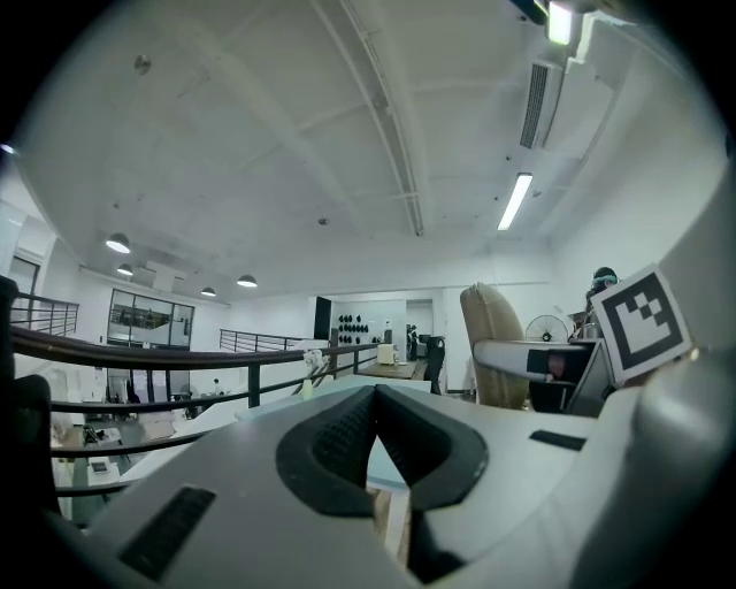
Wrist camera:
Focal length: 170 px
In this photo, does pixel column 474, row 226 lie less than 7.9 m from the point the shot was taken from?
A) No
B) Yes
B
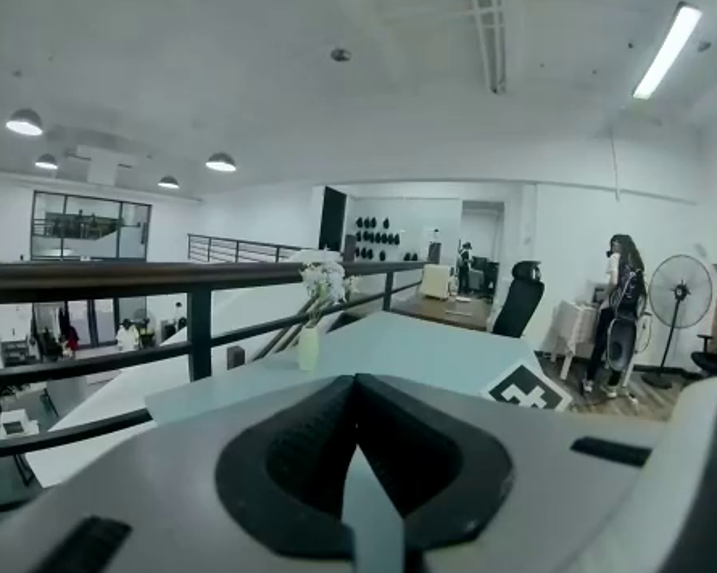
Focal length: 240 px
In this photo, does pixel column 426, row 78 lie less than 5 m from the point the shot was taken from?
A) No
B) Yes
B
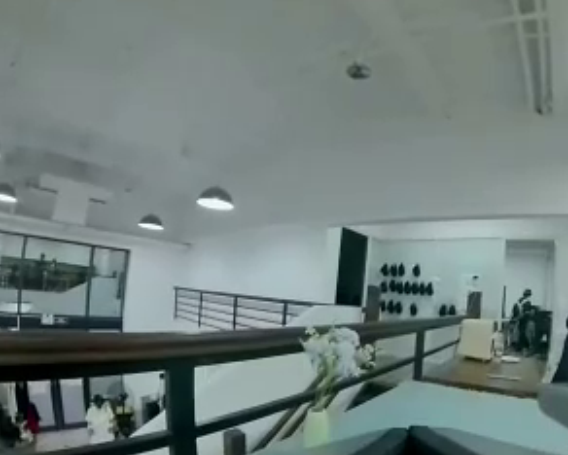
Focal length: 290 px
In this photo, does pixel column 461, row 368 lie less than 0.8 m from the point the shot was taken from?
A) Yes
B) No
B
